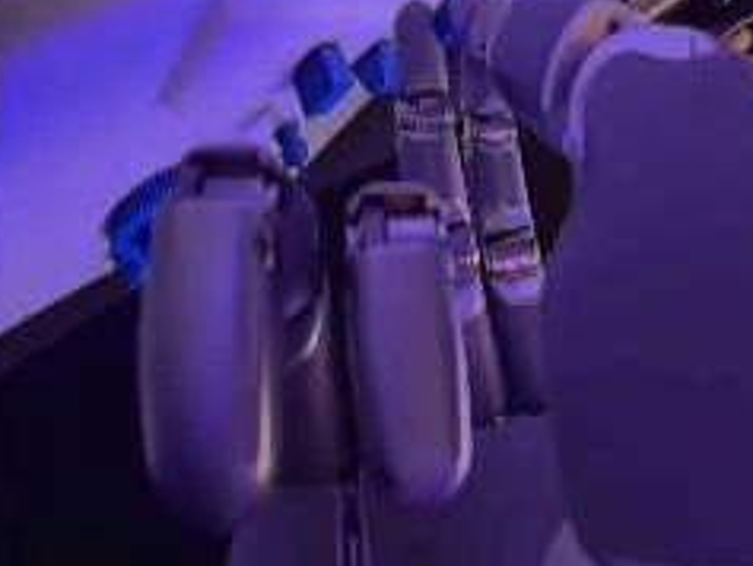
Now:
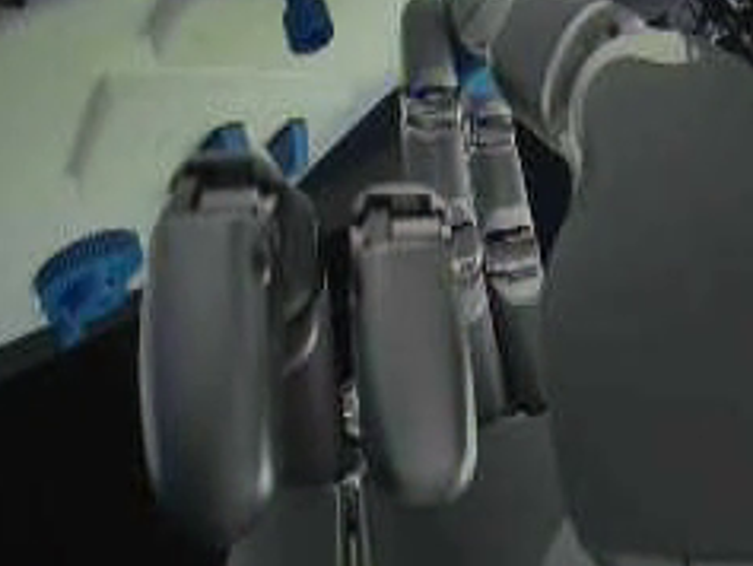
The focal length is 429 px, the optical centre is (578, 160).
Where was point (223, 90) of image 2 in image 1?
[336, 7]
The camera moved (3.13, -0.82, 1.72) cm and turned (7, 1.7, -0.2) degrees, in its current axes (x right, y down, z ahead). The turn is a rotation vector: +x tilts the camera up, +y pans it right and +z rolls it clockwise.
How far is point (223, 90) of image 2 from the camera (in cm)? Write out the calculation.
Match in image 1: (336, 7)
Lens distortion: too large to triangulate
Depth ≈ 12.3 cm
